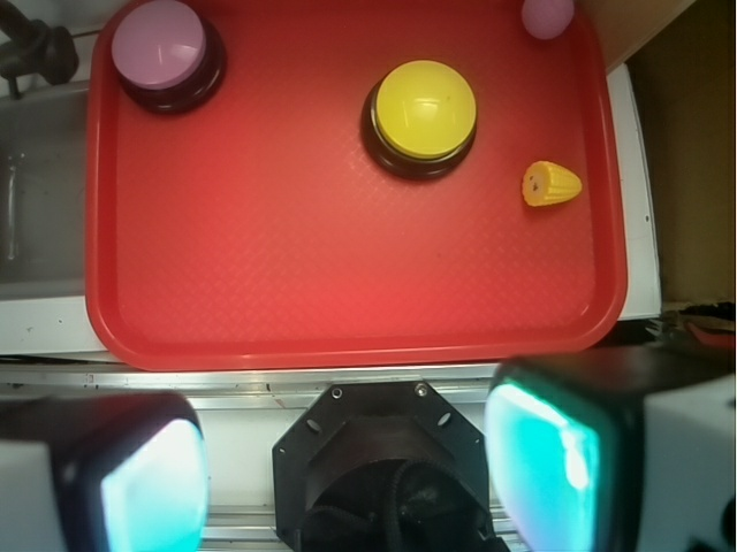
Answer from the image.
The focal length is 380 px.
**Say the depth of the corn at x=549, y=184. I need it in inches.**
Estimated at 10.7 in.

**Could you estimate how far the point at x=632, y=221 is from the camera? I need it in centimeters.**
Close to 30.7 cm.

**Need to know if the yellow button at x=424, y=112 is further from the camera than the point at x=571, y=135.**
Nope

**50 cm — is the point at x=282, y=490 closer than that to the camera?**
Yep

